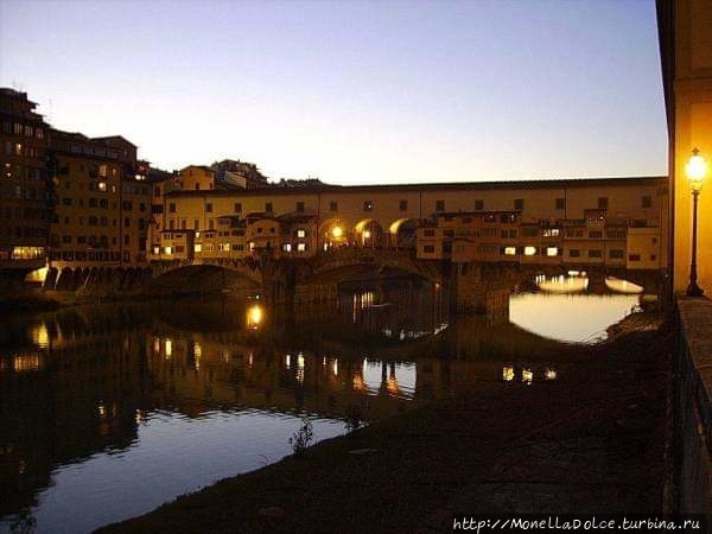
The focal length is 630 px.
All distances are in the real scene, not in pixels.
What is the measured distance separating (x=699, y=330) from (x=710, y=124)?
384 inches

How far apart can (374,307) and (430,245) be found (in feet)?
33.2

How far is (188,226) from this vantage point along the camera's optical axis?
230ft

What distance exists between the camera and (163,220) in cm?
7219

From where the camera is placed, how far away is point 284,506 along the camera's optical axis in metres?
12.3

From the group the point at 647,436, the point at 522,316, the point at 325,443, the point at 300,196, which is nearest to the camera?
the point at 647,436

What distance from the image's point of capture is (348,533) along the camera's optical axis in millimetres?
10688

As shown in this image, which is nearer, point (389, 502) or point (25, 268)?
point (389, 502)

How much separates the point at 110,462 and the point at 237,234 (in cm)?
4871

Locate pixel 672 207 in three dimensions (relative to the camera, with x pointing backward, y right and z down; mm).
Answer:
(-16797, 8401, -1592)

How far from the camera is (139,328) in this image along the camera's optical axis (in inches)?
1793

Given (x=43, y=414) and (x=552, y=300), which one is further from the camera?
(x=552, y=300)

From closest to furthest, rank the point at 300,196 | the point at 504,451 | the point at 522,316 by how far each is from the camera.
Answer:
1. the point at 504,451
2. the point at 522,316
3. the point at 300,196

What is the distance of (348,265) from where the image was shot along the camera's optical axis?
57375 mm

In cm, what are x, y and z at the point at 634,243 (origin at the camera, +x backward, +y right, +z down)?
(-4522, 1990, -165)

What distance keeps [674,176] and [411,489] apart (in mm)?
10320

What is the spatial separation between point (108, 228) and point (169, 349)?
1416 inches

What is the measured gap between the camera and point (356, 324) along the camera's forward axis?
48.1 meters

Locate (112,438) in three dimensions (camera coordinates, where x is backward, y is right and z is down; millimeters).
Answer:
(-19281, -7436, 5229)

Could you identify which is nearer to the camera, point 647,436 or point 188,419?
point 647,436

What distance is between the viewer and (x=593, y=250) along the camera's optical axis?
47.5 metres

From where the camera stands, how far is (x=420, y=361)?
109 ft

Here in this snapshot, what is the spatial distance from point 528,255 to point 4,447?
40394 millimetres
